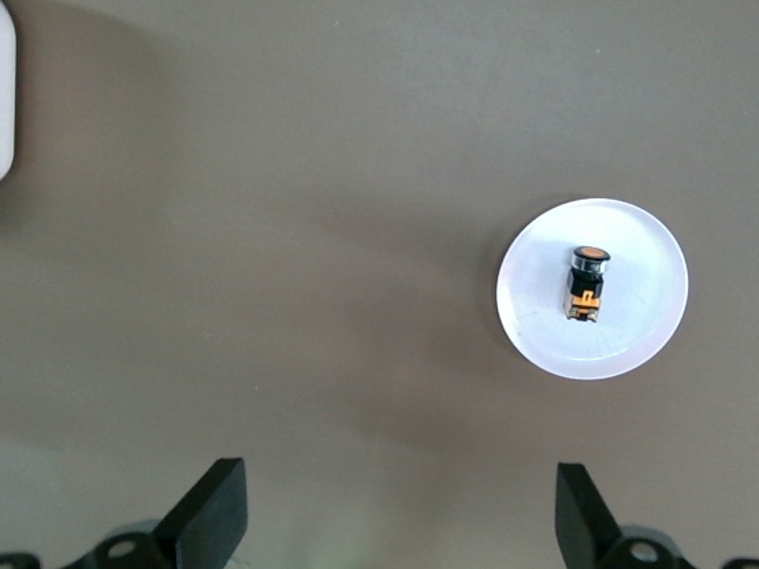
Q: To drag the orange switch toward the centre of the photo, which way should it be pulled, left or right?
A: left
Q: Where should a robot be, left or right of the orange switch, to pull it away from the side edge of the picture it's nearest?
A: left
Q: Panning which way, left or right, would be a mistake if you want the pink plate @ 644,335 centred in the shot?
A: left
